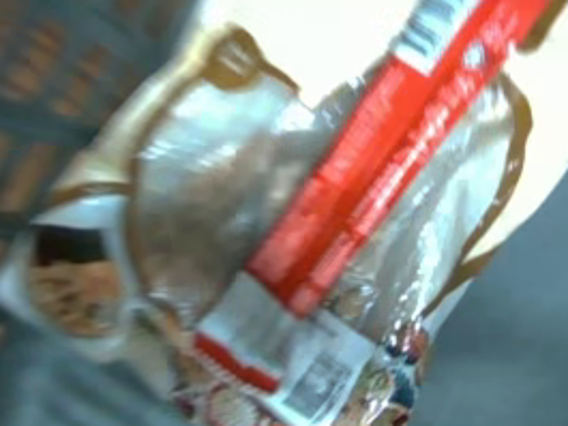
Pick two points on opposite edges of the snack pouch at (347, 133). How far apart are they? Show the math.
Actual size ~ 12.8 cm
Opposite edges: (198, 28), (499, 241)
Size in pixels = sqrt((499 - 198)**2 + (241 - 28)**2) = 369 px
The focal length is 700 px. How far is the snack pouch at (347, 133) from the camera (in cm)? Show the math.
Depth = focal length * actual size / size in pixels = 700 * 12.8 / 369 = 24.3 cm
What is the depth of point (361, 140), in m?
0.221
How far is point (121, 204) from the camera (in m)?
0.241
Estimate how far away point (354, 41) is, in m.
0.230
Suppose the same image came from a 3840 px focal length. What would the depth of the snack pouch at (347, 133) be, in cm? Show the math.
Depth = focal length * actual size / size in pixels = 3840 * 12.8 / 369 = 133.2 cm
